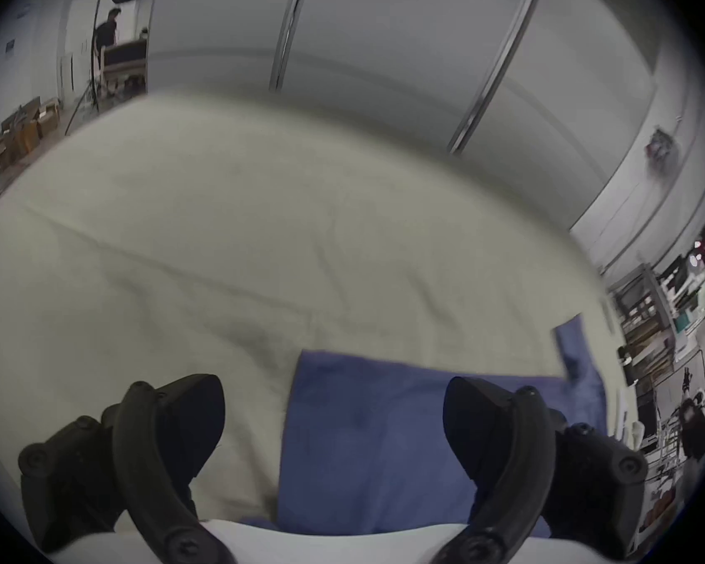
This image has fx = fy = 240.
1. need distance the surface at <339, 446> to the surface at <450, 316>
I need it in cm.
About 18.5 cm, straight-line.
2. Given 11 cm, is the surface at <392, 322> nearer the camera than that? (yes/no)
No.
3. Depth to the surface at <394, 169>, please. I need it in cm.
Estimated at 44.5 cm.
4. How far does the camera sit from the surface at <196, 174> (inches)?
Somewhere near 10.4 in.
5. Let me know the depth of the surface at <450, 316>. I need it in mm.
That's 263 mm.
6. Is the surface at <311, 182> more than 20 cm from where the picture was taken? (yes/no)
Yes.
